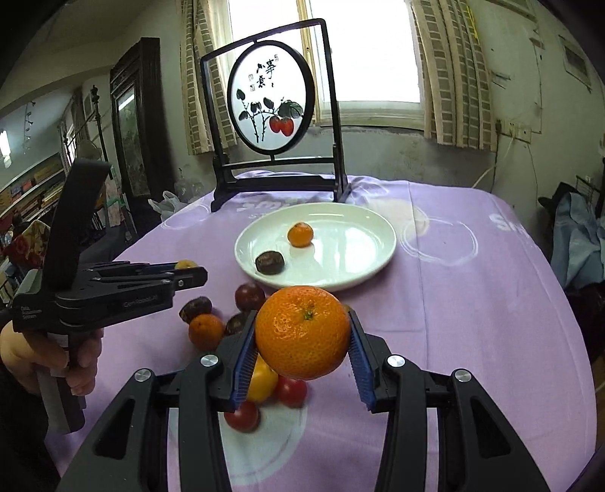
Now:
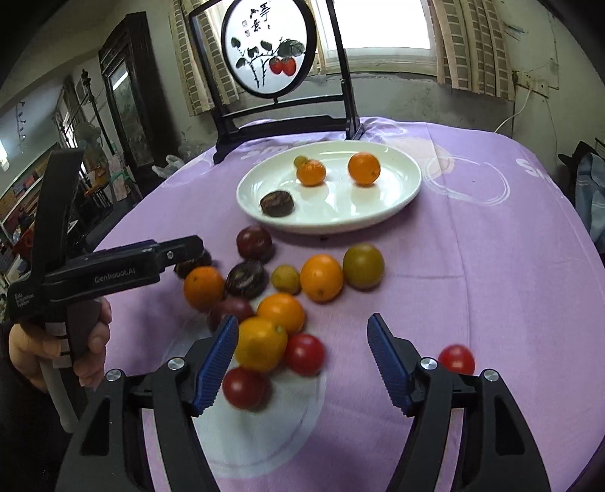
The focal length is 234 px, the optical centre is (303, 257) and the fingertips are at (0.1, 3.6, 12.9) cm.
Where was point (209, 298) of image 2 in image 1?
[211, 341]
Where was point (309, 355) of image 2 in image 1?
[295, 390]
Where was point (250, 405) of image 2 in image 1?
[246, 427]
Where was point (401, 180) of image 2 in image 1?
[378, 245]
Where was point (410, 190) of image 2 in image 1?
[385, 255]
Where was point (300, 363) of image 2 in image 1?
[287, 396]
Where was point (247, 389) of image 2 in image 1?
[244, 415]
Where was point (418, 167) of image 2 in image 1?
[394, 232]
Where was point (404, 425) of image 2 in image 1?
[370, 444]
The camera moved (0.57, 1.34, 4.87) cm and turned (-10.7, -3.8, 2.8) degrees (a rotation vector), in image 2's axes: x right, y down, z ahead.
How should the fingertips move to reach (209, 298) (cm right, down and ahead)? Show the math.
Match in image 1: (211, 341)
Lens distortion: too large to triangulate
Depth ≈ 20.4 cm
Right of the camera ≈ -8.9 cm
Down from the camera ≈ 3.9 cm
Offset = (right, down, depth) - fingertips = (-8.9, 3.9, 20.4) - (0.1, 3.6, 12.9) = (-9.0, 0.3, 7.5) cm
Between the fingers? no
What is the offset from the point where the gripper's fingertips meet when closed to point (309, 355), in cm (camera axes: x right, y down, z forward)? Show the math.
Match in image 1: (295, 390)
Lens distortion: too large to triangulate
Depth ≈ 14.5 cm
Right of the camera ≈ 0.4 cm
Down from the camera ≈ 6.5 cm
Offset = (right, down, depth) - fingertips = (0.4, 6.5, 14.5) - (0.1, 3.6, 12.9) = (0.3, 2.9, 1.6) cm
Between the fingers? no
